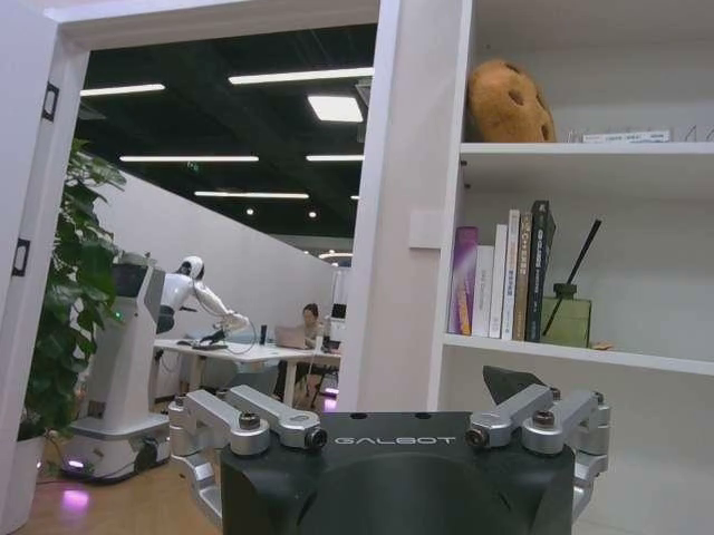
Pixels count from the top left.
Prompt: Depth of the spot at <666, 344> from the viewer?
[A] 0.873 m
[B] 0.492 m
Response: A

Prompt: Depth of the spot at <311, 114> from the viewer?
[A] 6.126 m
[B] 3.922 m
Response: A

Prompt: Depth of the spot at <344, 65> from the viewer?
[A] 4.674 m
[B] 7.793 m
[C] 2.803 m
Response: A

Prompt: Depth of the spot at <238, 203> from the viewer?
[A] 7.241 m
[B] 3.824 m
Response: A

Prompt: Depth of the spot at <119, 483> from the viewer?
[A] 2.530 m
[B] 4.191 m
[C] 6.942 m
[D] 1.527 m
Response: A

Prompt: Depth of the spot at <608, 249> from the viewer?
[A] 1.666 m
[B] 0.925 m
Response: B

